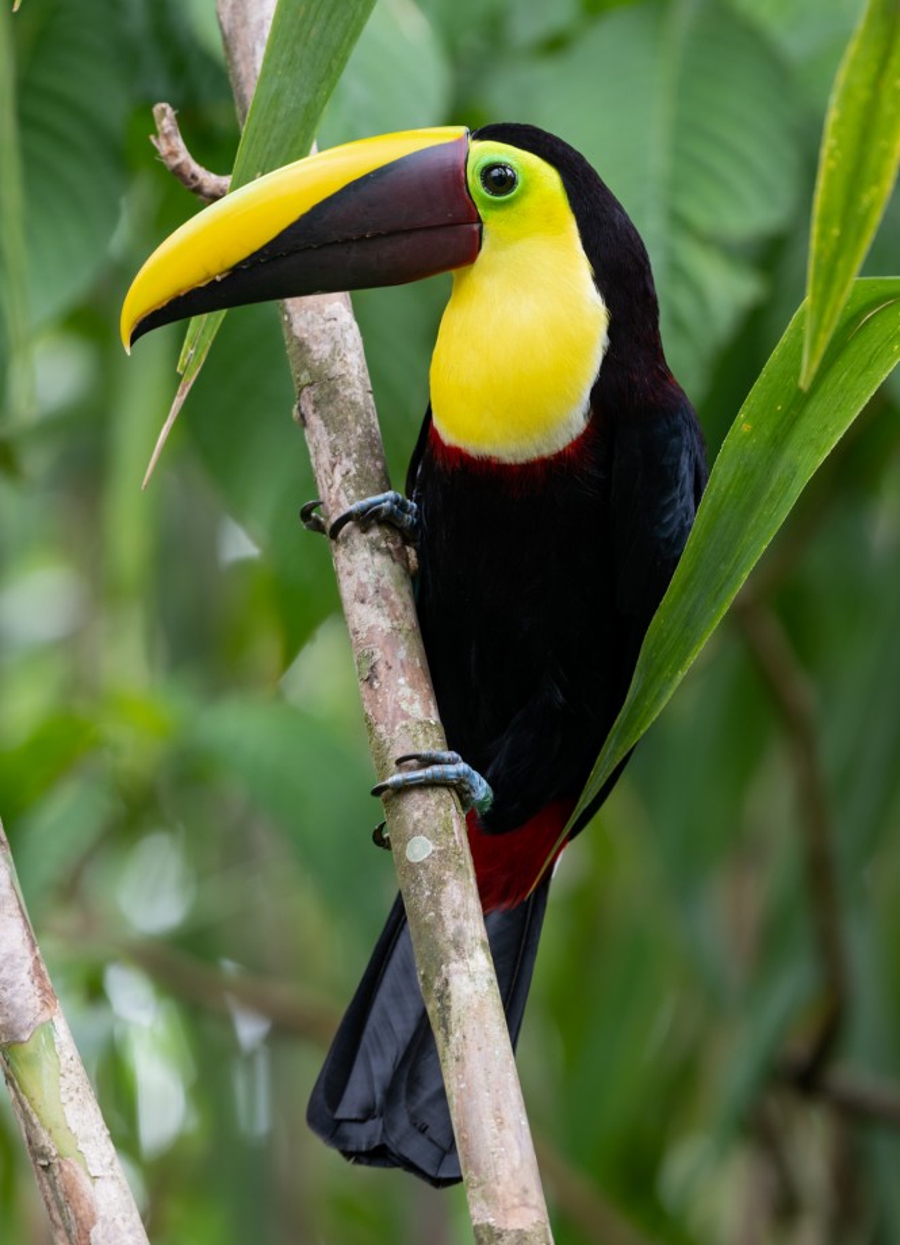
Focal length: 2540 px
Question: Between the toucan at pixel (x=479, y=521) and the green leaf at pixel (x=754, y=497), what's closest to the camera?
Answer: The green leaf

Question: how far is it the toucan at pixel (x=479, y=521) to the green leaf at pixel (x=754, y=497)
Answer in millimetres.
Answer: Roughly 256 millimetres

